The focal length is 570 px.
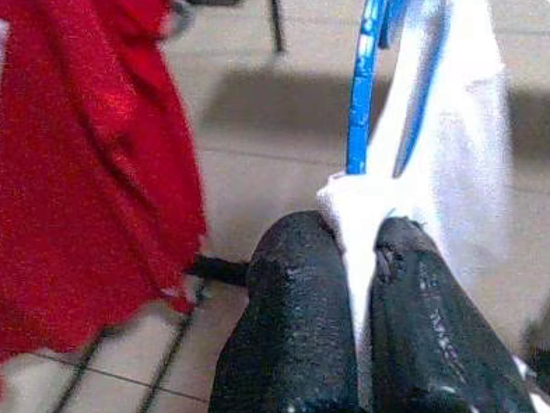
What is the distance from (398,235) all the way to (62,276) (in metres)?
0.74

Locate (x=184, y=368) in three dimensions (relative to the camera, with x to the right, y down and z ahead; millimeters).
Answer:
(-164, 293, 1027)

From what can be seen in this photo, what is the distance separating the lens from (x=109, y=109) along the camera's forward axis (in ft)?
1.93

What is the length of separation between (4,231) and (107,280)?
0.17 metres

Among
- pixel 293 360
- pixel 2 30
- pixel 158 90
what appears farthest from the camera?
pixel 158 90

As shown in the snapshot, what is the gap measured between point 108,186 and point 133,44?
18.3 cm

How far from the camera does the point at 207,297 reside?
1.11 metres

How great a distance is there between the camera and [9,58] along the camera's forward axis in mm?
539

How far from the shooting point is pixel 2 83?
0.55 m

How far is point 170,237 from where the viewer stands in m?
0.87

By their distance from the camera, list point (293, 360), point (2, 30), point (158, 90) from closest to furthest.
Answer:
point (293, 360) < point (2, 30) < point (158, 90)

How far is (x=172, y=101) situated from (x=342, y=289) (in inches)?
29.87

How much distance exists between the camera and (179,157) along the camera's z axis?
850 mm

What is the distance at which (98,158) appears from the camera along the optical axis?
25.71 inches

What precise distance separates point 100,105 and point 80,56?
0.05 metres

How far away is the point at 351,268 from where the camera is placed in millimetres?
78

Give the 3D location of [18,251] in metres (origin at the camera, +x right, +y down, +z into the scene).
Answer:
(-0.309, 0.054, 0.689)

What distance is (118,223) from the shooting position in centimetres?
73.8

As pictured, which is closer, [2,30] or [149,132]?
[2,30]

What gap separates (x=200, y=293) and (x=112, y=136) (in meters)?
0.57

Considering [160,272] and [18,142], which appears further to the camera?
[160,272]

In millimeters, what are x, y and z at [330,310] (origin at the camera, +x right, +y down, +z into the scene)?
(7, 13, 69)
